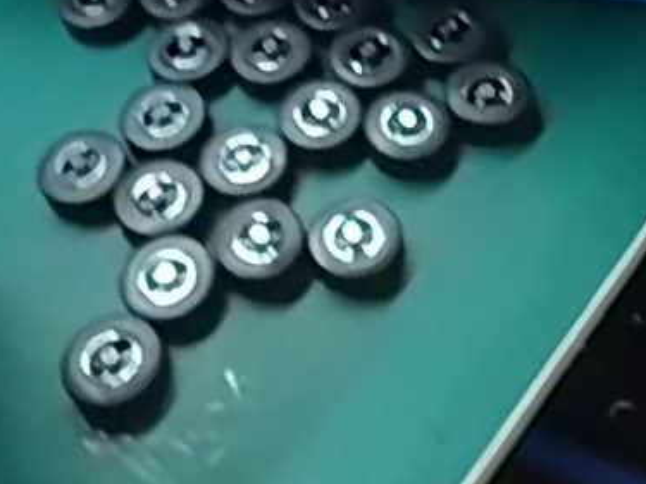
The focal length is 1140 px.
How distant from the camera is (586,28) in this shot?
1.678 ft

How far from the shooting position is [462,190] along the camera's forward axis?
19.26 inches

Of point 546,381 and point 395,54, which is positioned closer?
point 546,381

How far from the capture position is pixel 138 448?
1.433 ft

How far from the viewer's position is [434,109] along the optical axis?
0.480 m

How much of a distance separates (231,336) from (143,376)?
0.038m

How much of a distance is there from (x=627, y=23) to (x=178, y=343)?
9.67 inches

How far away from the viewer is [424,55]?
0.507 m

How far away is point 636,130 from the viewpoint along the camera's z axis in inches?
20.17

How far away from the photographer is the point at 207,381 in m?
0.448

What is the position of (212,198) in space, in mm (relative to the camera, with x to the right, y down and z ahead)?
(-45, -18, 474)

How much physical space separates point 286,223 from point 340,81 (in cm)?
7.5

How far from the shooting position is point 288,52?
0.513m

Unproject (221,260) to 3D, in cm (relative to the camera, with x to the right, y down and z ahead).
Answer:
(-4.0, 0.7, 45.9)

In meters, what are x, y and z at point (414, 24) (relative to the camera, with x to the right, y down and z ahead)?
(0.042, -0.100, 0.516)

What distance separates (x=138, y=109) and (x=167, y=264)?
0.080 meters

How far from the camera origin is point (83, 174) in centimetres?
49.2

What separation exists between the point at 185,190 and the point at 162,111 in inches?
1.80

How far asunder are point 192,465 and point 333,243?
99 millimetres
